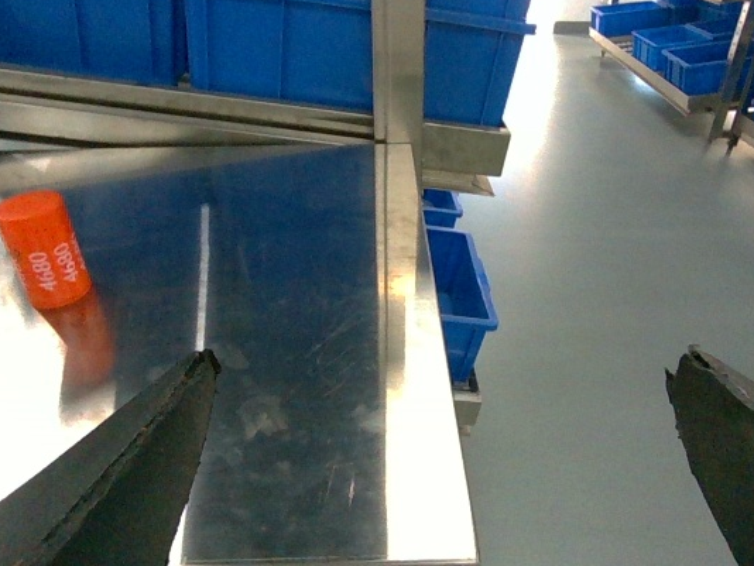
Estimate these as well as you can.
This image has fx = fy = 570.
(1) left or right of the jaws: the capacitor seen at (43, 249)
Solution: Left.
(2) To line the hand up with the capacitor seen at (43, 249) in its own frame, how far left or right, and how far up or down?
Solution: Left: 278 mm, then down: 152 mm.
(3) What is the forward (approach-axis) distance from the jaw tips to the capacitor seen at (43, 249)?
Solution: 286 mm.
